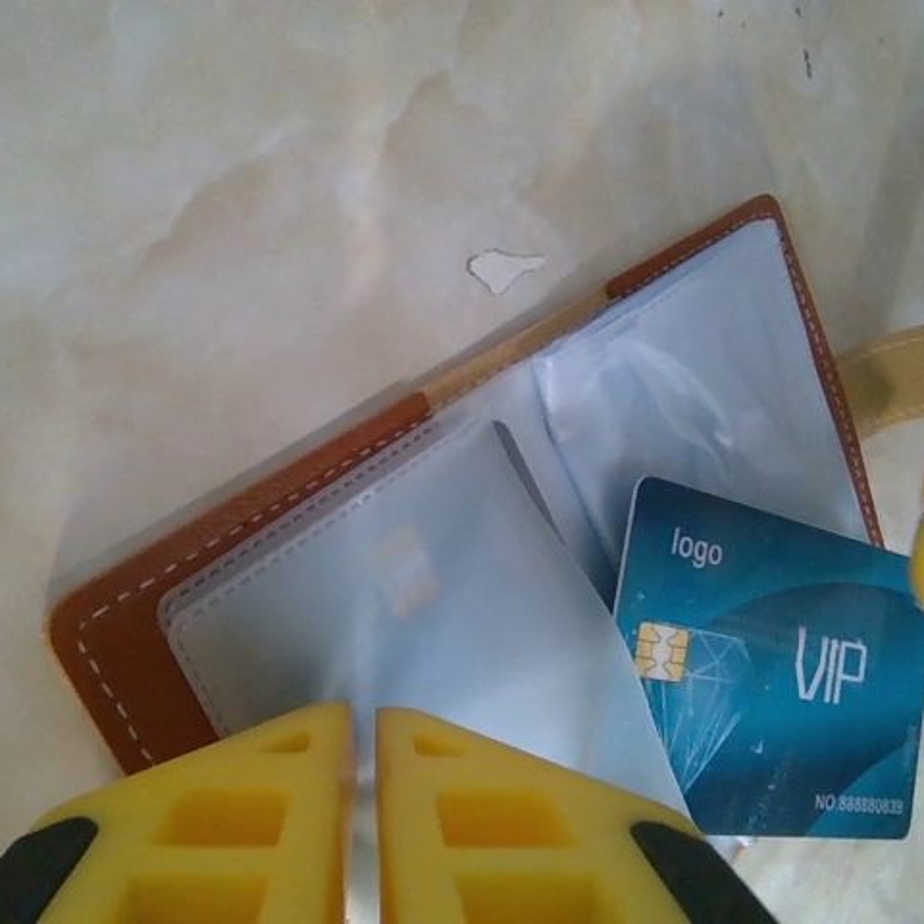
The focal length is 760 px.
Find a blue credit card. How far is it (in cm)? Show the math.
Pixel: (780, 636)
Opposite edges: (749, 834), (786, 518)
Size in the image = √((786 − 749)² + (834 − 518)²) = 318 px
True size ≈ 5.4 cm
Depth = focal length × true size / size in the image = 760 × 5.4 / 318 = 12.9 cm
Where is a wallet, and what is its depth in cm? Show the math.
Pixel: (464, 509)
Opposite edges: (449, 363), (652, 726)
Size in the image = √((652 − 449)² + (726 − 363)²) = 416 px
True size ≈ 6.4 cm
Depth = focal length × true size / size in the image = 760 × 6.4 / 416 = 11.7 cm
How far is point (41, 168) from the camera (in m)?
0.08
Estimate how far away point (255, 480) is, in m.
0.10
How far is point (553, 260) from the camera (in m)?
0.13
